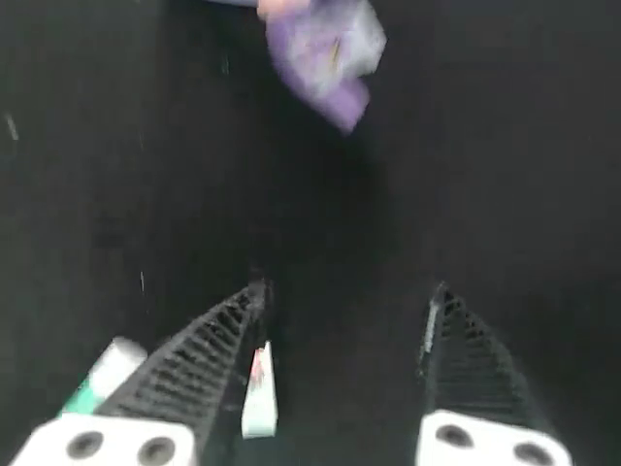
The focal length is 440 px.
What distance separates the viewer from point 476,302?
0.23 metres

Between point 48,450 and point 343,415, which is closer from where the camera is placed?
point 48,450

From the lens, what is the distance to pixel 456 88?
0.24m

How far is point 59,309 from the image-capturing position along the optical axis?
237 millimetres

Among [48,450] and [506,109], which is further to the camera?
[506,109]

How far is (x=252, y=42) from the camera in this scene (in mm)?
251

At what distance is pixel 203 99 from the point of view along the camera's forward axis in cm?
24.8

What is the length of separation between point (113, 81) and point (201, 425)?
0.23 metres

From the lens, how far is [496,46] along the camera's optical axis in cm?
24.8

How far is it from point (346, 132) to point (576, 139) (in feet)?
0.41

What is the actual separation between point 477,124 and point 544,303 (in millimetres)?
101

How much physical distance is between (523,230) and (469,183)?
0.04 meters

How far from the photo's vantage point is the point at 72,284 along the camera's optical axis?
0.781 feet

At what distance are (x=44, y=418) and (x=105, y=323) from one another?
0.06 meters

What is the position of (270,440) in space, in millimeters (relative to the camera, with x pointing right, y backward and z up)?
(-18, -226, -108)

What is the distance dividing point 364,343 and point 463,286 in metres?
0.06

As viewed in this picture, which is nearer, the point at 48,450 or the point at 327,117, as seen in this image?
the point at 48,450

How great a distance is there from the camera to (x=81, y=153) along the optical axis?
24.6 centimetres

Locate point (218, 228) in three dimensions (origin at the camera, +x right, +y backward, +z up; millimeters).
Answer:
(-47, -240, 1)

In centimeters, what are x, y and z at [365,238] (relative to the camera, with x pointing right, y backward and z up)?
(3.2, -23.6, -0.4)

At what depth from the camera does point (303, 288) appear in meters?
0.23
